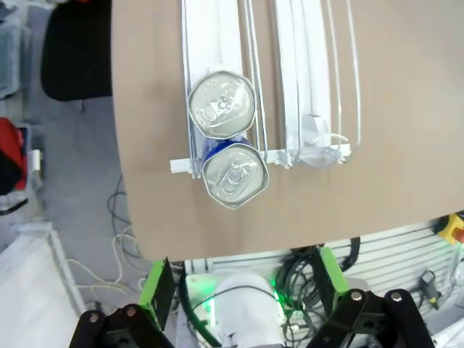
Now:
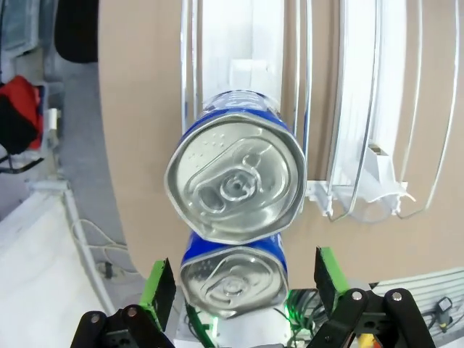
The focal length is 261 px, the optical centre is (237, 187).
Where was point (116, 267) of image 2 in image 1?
[106, 306]
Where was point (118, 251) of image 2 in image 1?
[107, 288]
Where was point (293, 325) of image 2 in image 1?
[285, 310]
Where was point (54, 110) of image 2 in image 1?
[37, 151]
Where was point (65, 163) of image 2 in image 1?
[49, 204]
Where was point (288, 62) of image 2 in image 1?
[245, 66]
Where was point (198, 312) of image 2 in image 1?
[194, 308]
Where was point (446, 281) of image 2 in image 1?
[423, 254]
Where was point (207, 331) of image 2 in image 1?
[207, 326]
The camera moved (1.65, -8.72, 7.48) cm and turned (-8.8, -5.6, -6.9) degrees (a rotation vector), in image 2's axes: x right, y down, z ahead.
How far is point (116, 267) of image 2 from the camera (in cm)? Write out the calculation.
Same point in image 1: (106, 306)
Lens distortion: too large to triangulate
Depth by eye ~ 153.8 cm
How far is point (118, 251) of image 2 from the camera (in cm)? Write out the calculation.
Same point in image 1: (107, 288)
Lens distortion: too large to triangulate
Depth by eye ~ 147.5 cm
